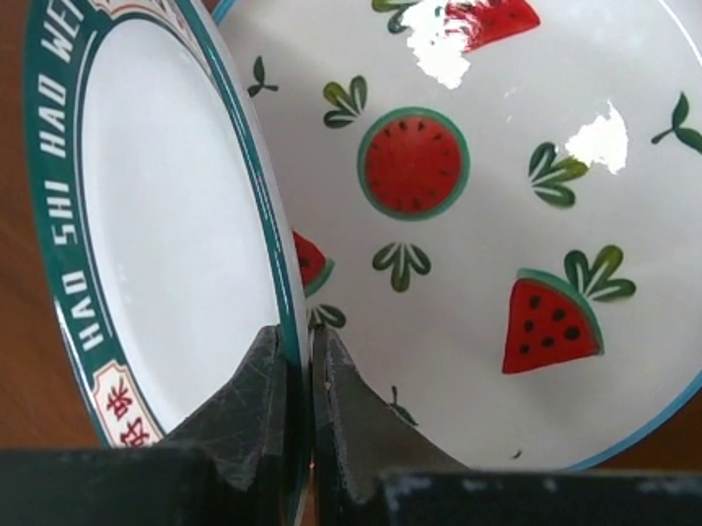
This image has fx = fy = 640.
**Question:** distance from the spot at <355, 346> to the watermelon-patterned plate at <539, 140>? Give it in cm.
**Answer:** 9.6 cm

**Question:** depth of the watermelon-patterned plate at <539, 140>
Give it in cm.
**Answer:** 21.1 cm

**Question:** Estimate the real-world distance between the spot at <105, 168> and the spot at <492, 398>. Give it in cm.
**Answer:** 16.1 cm

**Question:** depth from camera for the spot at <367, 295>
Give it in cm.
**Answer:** 23.7 cm

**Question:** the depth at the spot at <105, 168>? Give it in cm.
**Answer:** 23.2 cm

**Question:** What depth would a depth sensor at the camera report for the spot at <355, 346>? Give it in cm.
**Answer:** 24.0 cm

